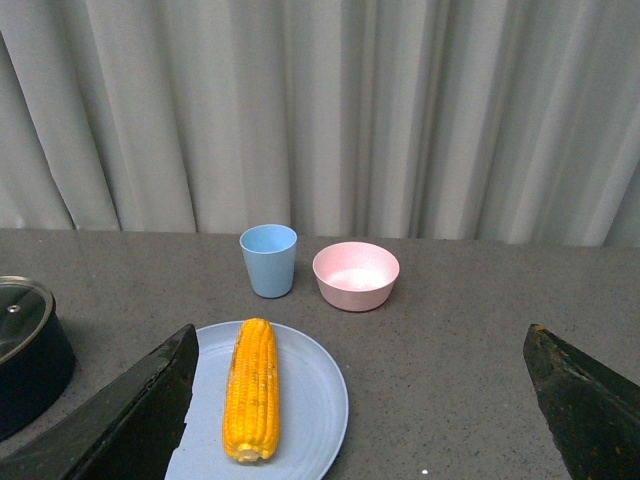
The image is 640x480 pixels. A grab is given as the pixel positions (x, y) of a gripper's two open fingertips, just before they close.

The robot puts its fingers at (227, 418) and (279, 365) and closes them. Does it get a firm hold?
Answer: No

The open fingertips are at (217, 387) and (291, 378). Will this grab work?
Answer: Yes

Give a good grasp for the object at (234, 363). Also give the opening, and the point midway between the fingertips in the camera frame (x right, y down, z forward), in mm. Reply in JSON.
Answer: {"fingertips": [[219, 389], [289, 383]], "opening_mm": 70, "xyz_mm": [-66, 144, 403]}

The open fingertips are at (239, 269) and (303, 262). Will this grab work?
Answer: Yes

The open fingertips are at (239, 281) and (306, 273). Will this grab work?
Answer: No

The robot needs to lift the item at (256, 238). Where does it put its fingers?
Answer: [[237, 258], [301, 253]]

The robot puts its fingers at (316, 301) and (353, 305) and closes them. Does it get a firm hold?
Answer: No

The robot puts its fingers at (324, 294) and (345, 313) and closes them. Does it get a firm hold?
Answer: No

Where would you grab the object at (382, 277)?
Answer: [[368, 278], [407, 274]]

